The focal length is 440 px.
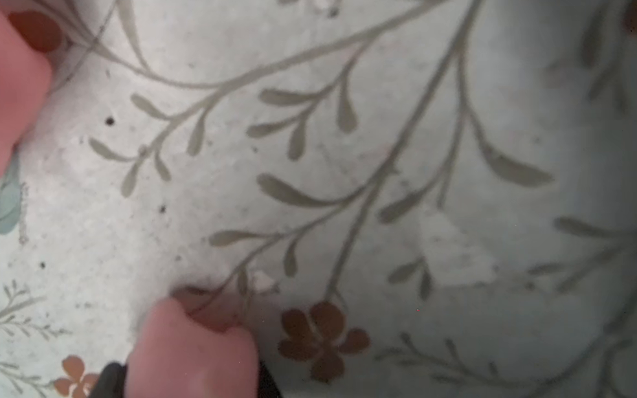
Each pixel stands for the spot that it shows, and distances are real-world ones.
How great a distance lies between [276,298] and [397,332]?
2.3 cm

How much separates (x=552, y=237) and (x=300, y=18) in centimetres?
5.1

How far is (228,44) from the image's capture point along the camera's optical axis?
6.6 cm

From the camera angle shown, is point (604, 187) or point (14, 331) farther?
point (14, 331)

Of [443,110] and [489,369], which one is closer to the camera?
[443,110]

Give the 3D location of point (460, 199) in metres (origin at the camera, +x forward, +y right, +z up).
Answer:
(0.080, 0.021, 0.001)

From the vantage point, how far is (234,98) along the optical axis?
70 millimetres

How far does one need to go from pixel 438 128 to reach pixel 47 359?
104 mm

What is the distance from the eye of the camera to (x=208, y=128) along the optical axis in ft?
0.239

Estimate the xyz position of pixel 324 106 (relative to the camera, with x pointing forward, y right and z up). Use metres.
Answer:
(0.071, 0.000, 0.014)

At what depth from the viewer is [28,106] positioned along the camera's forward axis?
5.9 cm

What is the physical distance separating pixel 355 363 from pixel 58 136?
0.238ft

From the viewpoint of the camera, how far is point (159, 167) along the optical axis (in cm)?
7.6

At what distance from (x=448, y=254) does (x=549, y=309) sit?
0.72 inches

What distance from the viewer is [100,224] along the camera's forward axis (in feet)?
0.271

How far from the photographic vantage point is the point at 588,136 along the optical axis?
7.5 cm

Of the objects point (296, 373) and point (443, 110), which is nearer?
point (443, 110)

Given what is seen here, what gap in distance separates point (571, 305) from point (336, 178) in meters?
0.043

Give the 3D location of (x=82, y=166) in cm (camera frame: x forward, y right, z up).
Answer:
(7.6, -4.5, 0.5)

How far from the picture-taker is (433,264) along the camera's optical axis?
0.086 m

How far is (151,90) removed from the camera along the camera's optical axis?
0.226 ft
